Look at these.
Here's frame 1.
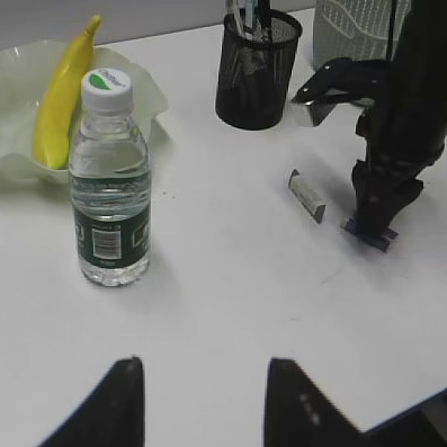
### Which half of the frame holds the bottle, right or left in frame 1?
Left.

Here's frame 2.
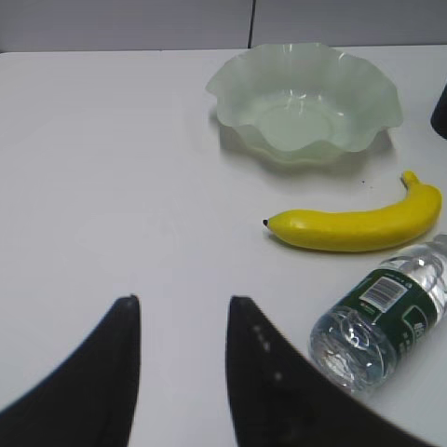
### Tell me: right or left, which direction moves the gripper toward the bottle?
Right.

